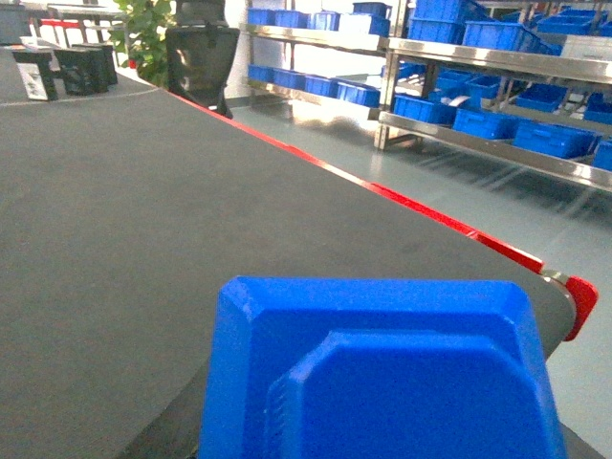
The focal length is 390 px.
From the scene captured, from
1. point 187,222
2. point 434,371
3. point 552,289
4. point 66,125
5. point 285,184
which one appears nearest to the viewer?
point 434,371

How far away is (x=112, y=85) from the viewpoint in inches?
54.42

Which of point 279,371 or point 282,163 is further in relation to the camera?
point 282,163

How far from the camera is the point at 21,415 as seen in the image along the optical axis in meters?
0.294

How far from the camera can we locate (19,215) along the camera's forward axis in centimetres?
56.1

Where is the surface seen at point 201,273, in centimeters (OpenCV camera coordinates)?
(-13.5, 4.1, 46.3)

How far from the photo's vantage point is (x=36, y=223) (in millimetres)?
545

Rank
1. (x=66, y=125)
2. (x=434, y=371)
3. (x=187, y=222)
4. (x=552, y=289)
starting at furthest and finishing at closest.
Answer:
(x=66, y=125)
(x=187, y=222)
(x=552, y=289)
(x=434, y=371)

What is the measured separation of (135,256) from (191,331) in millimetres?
164

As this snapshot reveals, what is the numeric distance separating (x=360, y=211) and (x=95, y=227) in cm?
39.6

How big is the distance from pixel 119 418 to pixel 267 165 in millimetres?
579

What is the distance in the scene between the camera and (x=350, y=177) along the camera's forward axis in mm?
756

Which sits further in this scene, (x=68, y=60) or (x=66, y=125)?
(x=68, y=60)

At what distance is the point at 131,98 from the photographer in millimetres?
1237

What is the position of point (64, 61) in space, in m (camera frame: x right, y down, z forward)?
(-0.772, -0.553, 1.190)

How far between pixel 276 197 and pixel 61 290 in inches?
13.70

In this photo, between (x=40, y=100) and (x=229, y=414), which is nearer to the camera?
(x=229, y=414)

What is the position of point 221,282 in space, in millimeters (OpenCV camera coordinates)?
(-108, 50, 452)

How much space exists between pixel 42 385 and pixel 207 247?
24.2 cm

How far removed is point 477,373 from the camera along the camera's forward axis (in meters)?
0.055

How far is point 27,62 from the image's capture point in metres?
1.097

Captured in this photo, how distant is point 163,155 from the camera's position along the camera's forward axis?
818mm

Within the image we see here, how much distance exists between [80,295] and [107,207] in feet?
0.747
